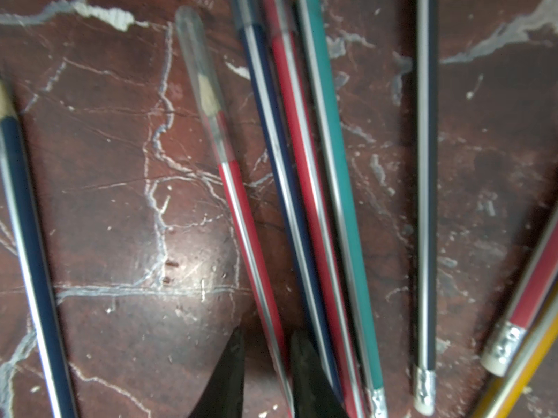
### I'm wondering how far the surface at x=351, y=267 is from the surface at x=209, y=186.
~0.060 meters

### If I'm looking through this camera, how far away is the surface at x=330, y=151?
~0.081 meters

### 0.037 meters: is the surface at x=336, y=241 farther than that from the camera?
yes

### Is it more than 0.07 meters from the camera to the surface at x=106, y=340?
yes

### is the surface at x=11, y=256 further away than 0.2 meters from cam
no

